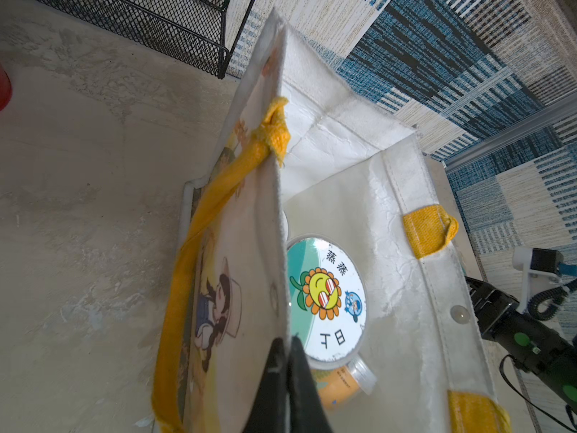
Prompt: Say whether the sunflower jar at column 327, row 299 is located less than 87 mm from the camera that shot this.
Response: nope

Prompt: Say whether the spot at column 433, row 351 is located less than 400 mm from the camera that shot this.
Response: yep

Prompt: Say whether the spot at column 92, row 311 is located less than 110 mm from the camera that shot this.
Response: nope

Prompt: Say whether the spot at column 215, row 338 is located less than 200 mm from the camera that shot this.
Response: yep

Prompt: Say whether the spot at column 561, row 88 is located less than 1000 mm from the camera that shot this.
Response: yep

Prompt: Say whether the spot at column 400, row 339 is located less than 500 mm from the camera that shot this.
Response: yep

